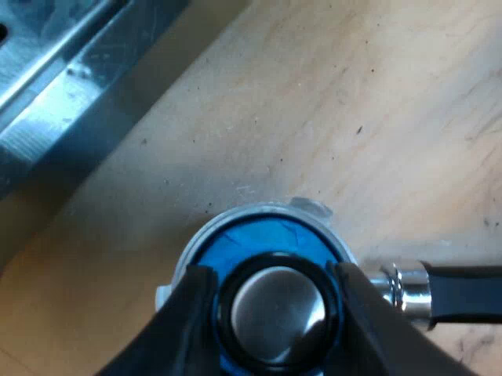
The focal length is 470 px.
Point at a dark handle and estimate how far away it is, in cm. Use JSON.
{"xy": [464, 291], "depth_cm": 15.8}
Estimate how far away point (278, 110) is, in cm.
17.8
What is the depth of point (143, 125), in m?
0.167
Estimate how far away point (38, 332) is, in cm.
15.5
